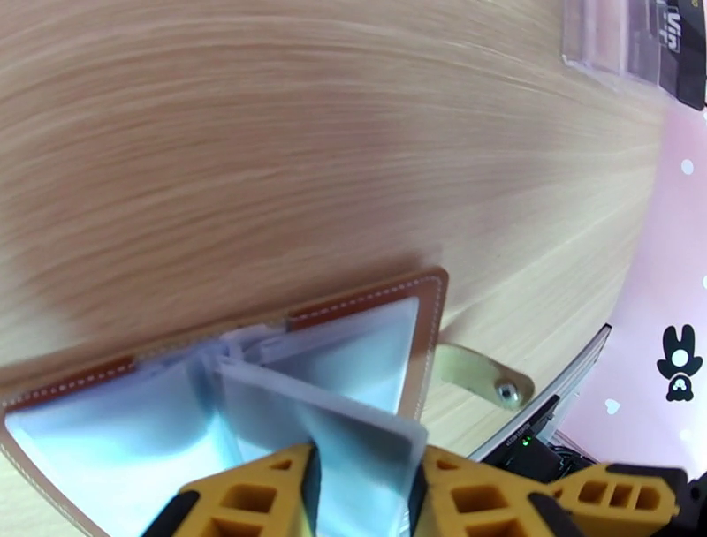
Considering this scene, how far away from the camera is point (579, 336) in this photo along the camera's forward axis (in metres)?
0.350

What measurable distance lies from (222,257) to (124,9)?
6.2 centimetres

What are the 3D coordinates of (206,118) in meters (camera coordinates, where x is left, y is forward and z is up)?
(0.031, 0.067, 0.032)

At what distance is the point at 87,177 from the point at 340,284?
0.075m

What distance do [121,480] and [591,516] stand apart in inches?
5.97

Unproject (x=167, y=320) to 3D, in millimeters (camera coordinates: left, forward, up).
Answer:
(46, 81, -11)

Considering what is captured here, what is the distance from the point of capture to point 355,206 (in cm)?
9.9

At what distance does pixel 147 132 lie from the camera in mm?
60

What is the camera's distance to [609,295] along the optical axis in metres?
0.378

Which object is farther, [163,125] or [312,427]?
[312,427]

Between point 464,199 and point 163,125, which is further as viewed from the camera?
point 464,199

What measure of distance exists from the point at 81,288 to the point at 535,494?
0.107 metres

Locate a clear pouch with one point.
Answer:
(609, 39)

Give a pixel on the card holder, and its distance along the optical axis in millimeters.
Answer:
(432, 336), 149 millimeters

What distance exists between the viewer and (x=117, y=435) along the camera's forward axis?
7.8 cm

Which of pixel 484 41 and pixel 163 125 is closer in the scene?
pixel 163 125

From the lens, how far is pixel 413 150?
0.335ft

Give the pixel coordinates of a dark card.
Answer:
(685, 52)

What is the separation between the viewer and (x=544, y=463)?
341mm

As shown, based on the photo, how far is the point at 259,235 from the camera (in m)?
0.087
